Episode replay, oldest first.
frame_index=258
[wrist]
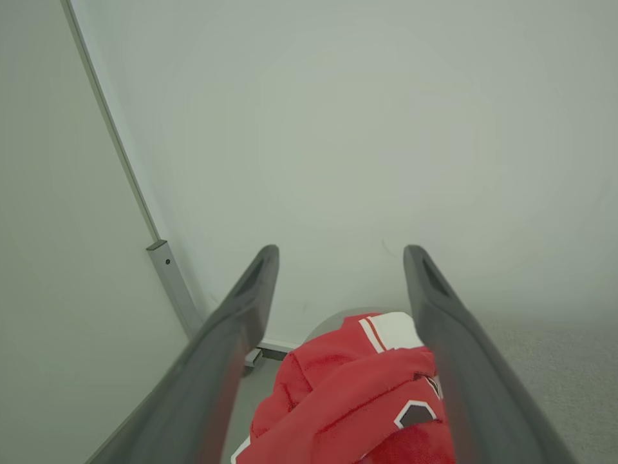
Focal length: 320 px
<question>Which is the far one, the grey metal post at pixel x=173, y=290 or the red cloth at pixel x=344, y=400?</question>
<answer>grey metal post</answer>
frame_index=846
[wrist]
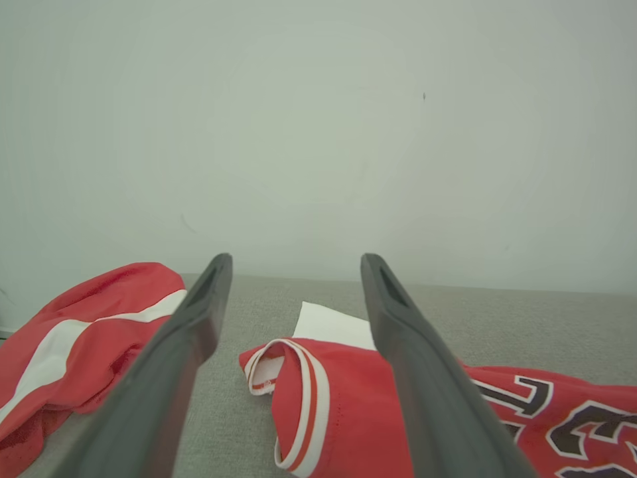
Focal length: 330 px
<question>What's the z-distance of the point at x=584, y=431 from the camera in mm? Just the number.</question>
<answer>188</answer>
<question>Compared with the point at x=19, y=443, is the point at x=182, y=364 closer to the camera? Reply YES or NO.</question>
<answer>YES</answer>
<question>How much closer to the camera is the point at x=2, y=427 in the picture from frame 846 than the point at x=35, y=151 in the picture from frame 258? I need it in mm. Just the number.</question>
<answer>304</answer>
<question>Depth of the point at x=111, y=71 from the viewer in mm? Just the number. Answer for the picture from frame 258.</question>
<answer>592</answer>
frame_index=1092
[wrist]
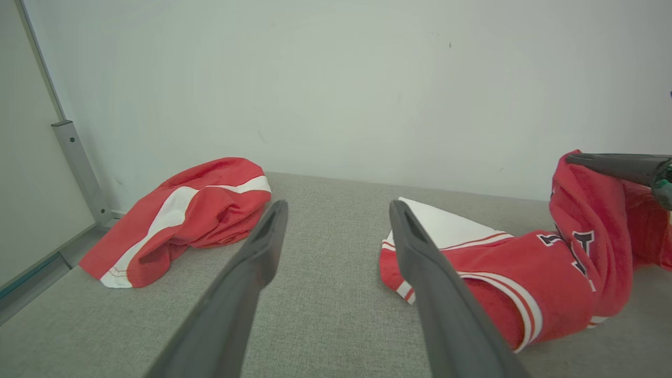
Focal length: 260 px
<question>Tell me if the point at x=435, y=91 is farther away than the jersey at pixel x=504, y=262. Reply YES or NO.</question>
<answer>YES</answer>
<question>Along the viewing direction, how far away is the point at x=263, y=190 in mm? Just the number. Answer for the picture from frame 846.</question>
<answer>520</answer>
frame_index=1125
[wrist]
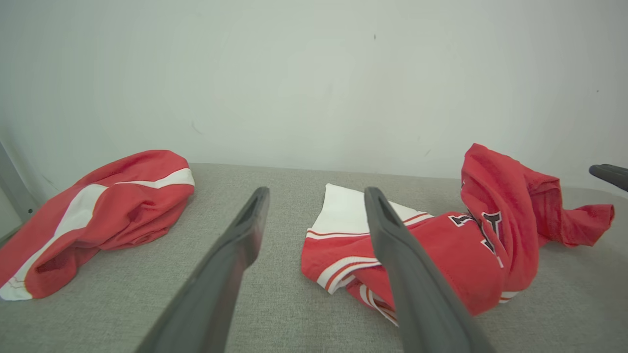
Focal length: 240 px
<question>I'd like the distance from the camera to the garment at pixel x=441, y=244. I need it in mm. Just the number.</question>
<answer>178</answer>
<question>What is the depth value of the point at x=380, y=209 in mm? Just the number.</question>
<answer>90</answer>
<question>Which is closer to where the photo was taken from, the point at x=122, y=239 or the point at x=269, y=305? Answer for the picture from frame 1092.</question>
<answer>point at x=269, y=305</answer>
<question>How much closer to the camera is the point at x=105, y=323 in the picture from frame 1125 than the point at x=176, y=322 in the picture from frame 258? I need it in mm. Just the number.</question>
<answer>575</answer>
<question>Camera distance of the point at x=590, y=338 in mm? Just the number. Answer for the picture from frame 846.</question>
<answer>331</answer>
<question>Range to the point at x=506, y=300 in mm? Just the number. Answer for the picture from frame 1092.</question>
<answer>163</answer>
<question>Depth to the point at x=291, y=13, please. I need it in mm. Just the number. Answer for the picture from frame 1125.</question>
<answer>445</answer>
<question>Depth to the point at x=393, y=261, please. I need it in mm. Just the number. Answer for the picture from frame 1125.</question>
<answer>75</answer>
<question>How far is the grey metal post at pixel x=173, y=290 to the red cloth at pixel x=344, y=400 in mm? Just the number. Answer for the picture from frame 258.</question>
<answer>614</answer>
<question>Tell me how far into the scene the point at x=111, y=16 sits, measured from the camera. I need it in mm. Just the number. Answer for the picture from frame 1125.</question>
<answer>441</answer>
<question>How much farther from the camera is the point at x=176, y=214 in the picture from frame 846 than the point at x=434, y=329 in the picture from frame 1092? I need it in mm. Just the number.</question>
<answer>472</answer>
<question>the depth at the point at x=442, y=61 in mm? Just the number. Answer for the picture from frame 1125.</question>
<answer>481</answer>
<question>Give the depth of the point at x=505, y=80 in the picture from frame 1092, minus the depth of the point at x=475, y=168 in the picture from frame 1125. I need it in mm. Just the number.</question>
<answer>223</answer>
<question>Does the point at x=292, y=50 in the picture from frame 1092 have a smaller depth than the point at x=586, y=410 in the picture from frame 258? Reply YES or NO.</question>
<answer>NO</answer>
